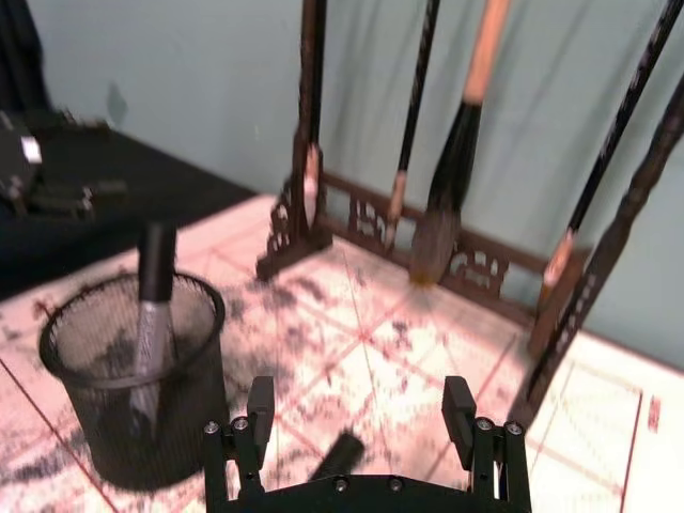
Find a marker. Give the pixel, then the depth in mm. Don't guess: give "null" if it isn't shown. (153, 294), 235 millimetres
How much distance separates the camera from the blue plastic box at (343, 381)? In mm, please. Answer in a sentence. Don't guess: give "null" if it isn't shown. null
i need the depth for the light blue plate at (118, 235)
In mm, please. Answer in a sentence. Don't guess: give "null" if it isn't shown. null
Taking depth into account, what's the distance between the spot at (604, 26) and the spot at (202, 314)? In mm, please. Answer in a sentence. A string stretched from the spot at (604, 26) to the spot at (202, 314) would measure 339 millimetres.
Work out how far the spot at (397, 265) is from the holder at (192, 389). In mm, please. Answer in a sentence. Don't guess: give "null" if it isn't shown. A string stretched from the spot at (397, 265) to the holder at (192, 389) would measure 198 millimetres.
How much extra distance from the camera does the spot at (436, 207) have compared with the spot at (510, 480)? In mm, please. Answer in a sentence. Along the optical axis, the spot at (436, 207) is offset behind the spot at (510, 480) by 155 millimetres.
